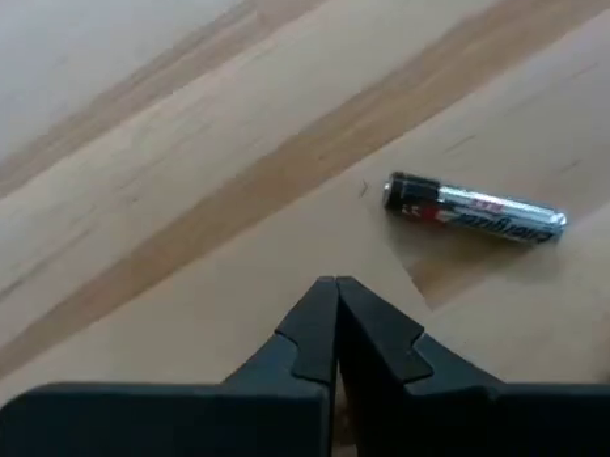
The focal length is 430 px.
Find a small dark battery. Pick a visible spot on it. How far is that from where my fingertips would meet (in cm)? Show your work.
Where the fingertips would meet: at (340, 299), depth ≈ 11.0 cm
Small dark battery: at (431, 201), depth ≈ 10.3 cm
Ahead = object depth - fingertip depth = 10.3 - 11.0 = -0.7 cm
Right of the fingertips ≈ 2.1 cm
Down from the fingertips ≈ -2.5 cm
Straight-line distance = sqrt(ahead^2 + right^2 + down^2) = sqrt((-0.7)^2 + 2.1^2 + (-2.5)^2) = 3.3 cm
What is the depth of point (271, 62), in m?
0.115
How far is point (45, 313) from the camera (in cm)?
11.2
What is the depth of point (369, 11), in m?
0.115
